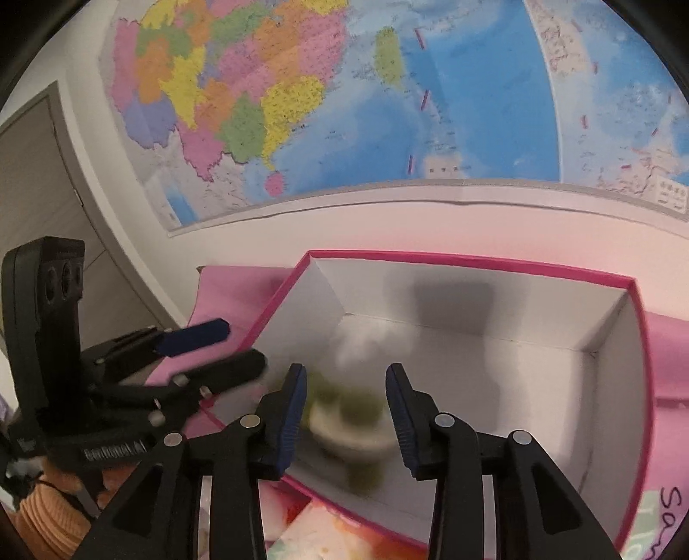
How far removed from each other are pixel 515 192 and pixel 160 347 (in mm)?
277

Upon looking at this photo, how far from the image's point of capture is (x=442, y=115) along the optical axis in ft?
0.458

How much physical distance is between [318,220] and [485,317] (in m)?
0.195

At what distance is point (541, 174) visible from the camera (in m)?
0.129

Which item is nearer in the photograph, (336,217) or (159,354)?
(159,354)

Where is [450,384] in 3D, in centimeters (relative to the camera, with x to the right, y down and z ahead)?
(9.0, 7.0, 20.9)

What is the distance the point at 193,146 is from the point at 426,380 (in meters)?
0.415

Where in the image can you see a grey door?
(39, 193)

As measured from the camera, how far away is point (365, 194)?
0.224 metres

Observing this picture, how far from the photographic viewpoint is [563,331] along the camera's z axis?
0.533 feet

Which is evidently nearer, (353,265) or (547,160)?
(547,160)

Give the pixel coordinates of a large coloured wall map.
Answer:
(387, 108)

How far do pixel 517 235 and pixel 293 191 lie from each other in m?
0.223

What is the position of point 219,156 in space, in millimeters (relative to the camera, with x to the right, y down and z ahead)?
(-163, -189, 276)

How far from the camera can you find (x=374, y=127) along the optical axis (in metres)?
0.172

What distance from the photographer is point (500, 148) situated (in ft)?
0.443

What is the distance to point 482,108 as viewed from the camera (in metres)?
0.121

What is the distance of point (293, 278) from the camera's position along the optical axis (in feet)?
0.781

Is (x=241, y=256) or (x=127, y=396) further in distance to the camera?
(x=241, y=256)
